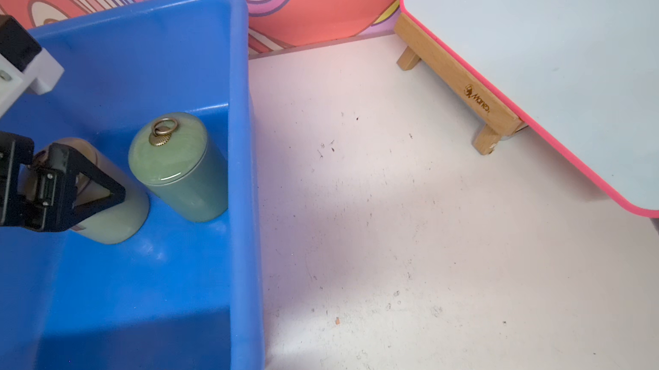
<question>What is the distance between the green canister at x=179, y=168 and the pale tea canister at x=117, y=216, measured point to point? A rough figure will do.</question>
<answer>116 millimetres</answer>
<question>Do you think the green canister at x=179, y=168 or the pale tea canister at x=117, y=216 is closer to the camera?</question>
<answer>The green canister</answer>
<question>Looking at the picture, what's the actual width of the green canister at x=179, y=168? A rough figure will do.</question>
<answer>77 millimetres</answer>
